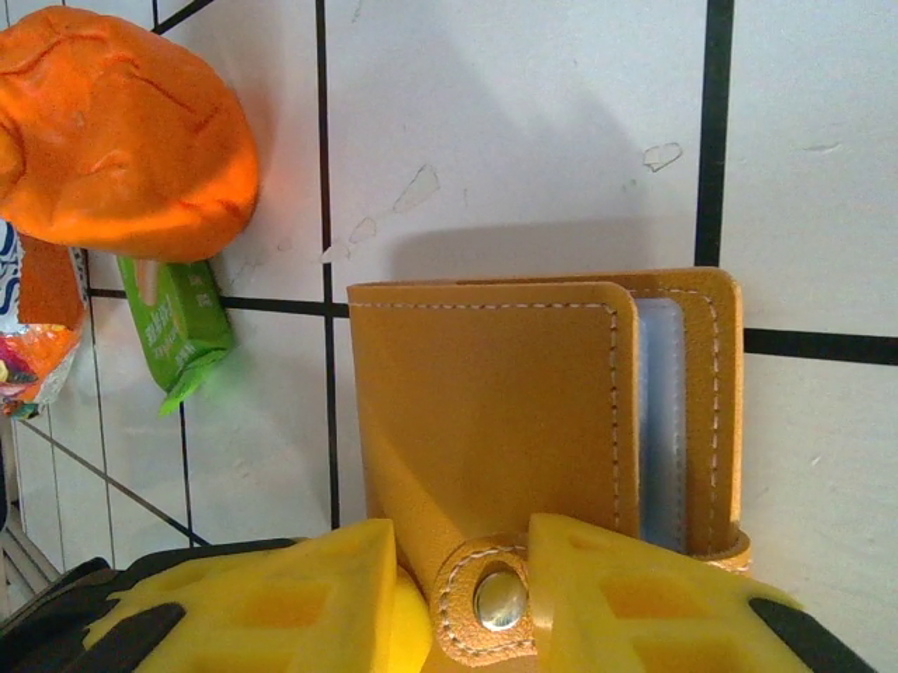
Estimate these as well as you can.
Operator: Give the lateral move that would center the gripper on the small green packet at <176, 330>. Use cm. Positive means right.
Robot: -9.4
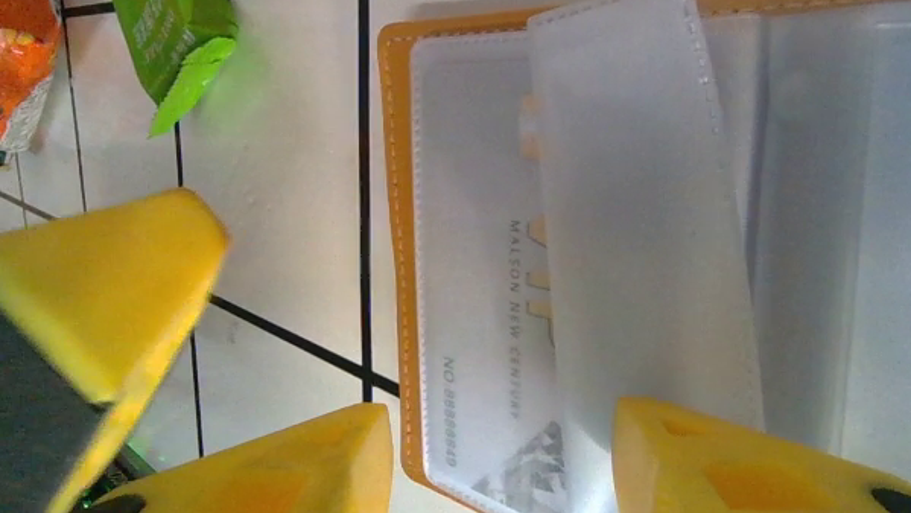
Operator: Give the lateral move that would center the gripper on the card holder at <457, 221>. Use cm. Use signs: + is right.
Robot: -0.8
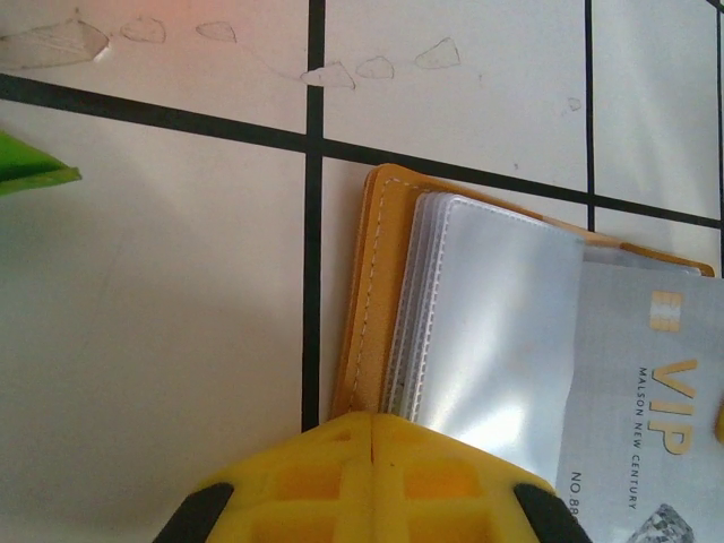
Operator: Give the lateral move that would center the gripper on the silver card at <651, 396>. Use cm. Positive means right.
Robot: 7.8
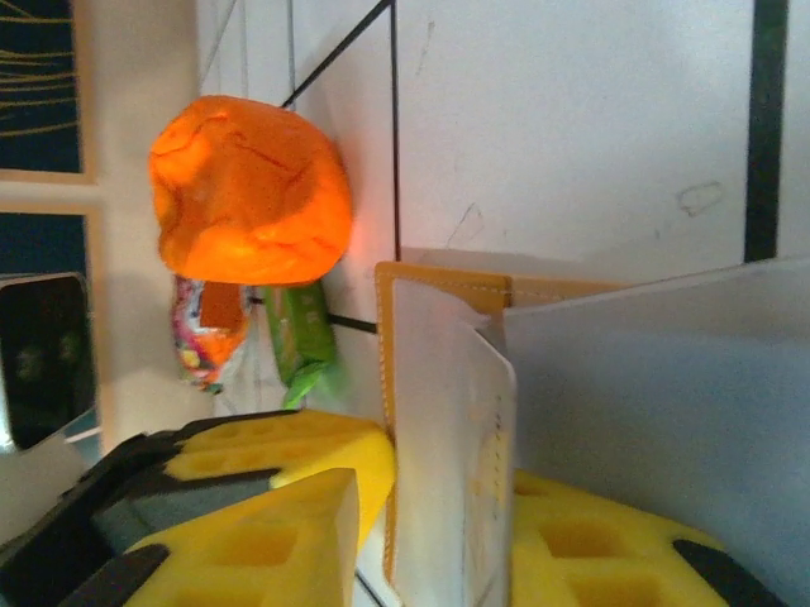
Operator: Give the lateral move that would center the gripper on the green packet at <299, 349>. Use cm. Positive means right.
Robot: -4.3
